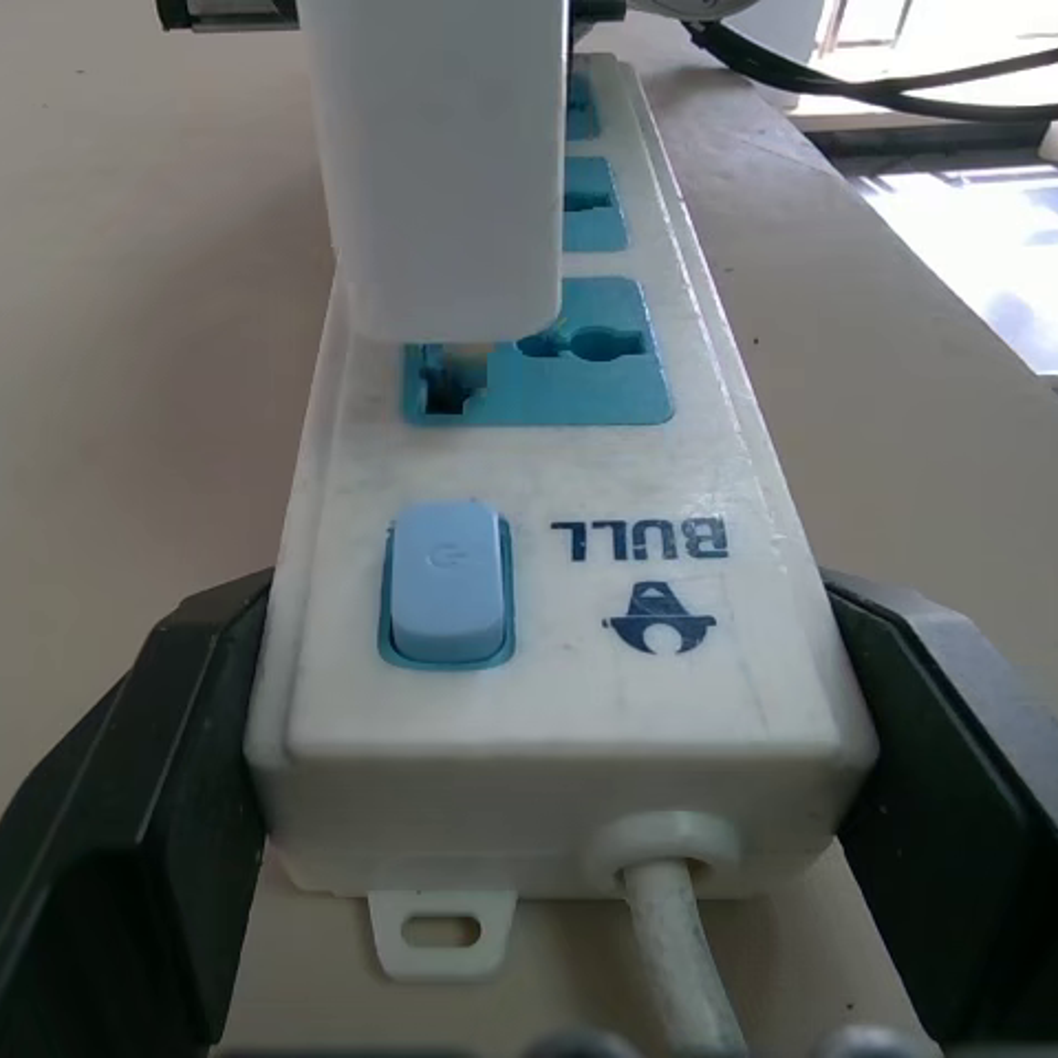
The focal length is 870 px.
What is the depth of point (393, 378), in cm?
11.3
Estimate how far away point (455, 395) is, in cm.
11.1
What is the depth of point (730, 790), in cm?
7.9
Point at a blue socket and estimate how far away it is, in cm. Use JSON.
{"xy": [543, 364], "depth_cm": 11.3}
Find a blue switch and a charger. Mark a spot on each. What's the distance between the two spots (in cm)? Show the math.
Blue switch: pixel (441, 578), depth: about 8.5 cm
Charger: pixel (441, 157), depth: about 7.6 cm
Difference across the image: about 3.8 cm
Depth difference = 8.5 - 7.6 = 0.9 cm
Total distance = sqrt(difference across the image^2 + depth difference^2) = sqrt(3.8^2 + 0.9^2) = 3.9 cm
